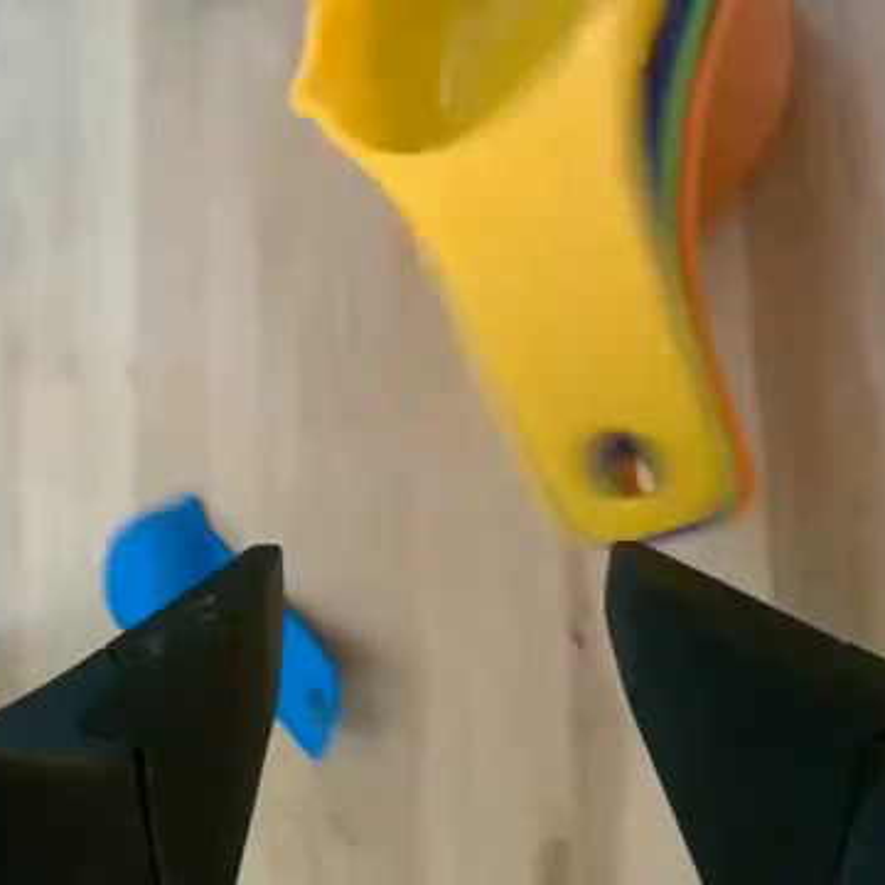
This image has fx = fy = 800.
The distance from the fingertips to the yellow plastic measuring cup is 46 mm.
